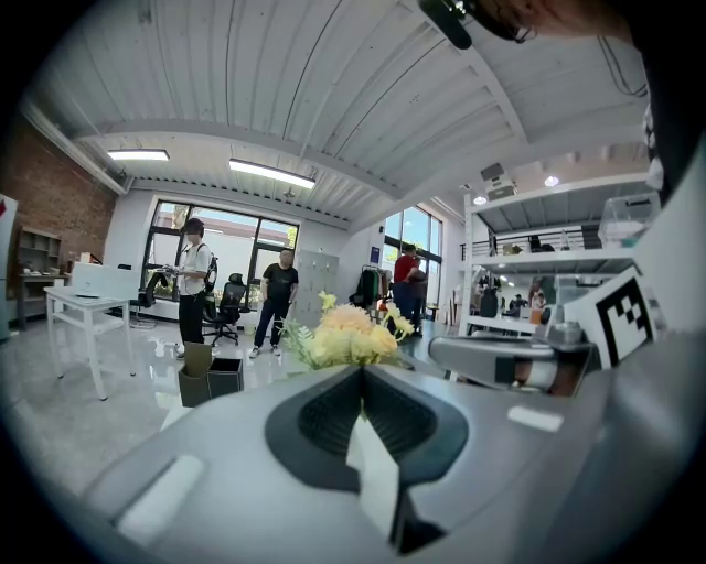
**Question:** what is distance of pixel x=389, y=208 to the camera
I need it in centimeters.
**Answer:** 269.7

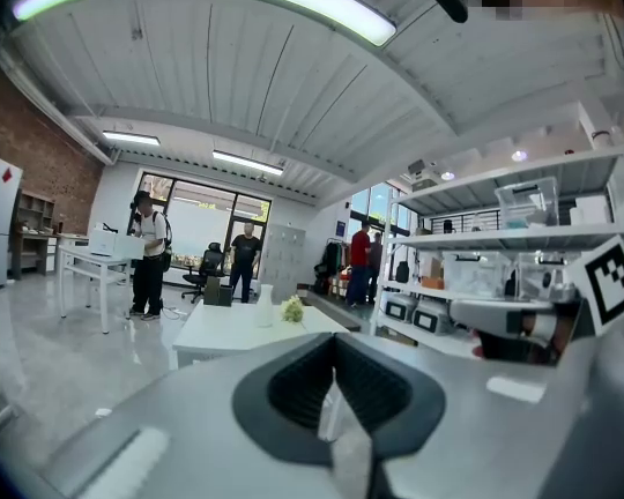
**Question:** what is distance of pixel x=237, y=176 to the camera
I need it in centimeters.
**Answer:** 389.1

